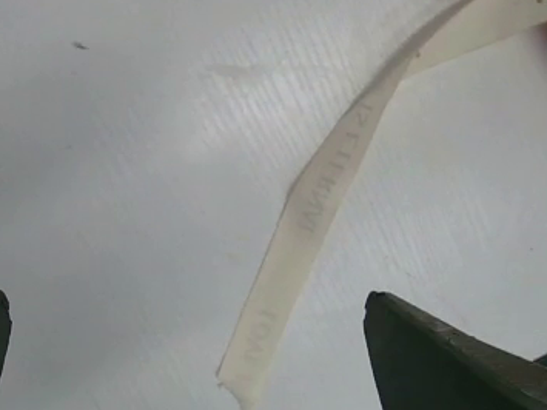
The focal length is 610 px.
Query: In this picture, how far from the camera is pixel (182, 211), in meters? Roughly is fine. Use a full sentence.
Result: The camera sees pixel (182, 211) at a depth of 0.31 meters.
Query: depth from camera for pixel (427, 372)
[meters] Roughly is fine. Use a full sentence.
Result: The distance between the lens and pixel (427, 372) is 0.11 meters.
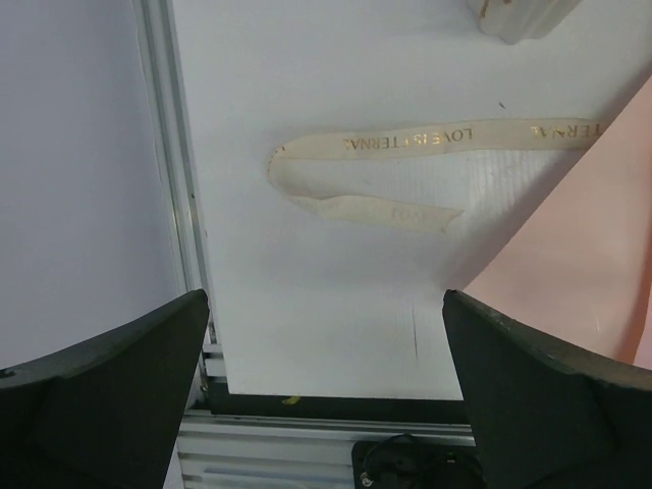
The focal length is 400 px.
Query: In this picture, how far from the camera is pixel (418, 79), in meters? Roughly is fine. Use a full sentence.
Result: The camera sees pixel (418, 79) at a depth of 0.33 meters.
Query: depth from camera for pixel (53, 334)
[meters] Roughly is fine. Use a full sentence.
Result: The distance between the lens and pixel (53, 334) is 0.33 meters.
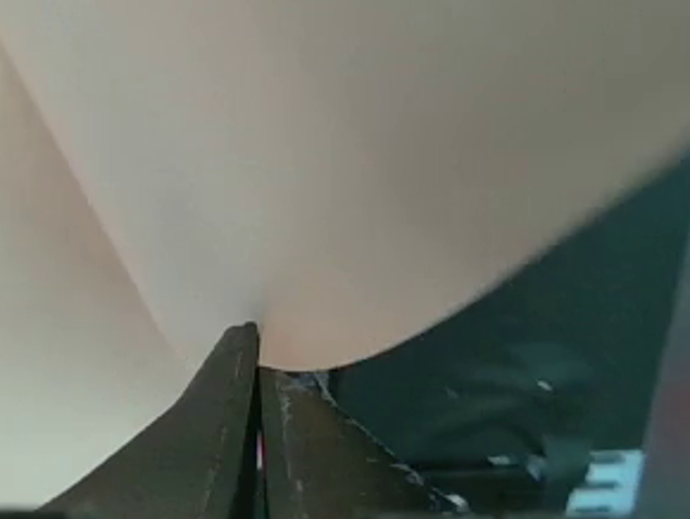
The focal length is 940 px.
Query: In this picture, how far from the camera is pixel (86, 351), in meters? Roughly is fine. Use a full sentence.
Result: The camera sees pixel (86, 351) at a depth of 0.30 meters.
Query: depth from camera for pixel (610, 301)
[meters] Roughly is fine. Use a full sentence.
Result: The distance between the lens and pixel (610, 301) is 0.34 meters.
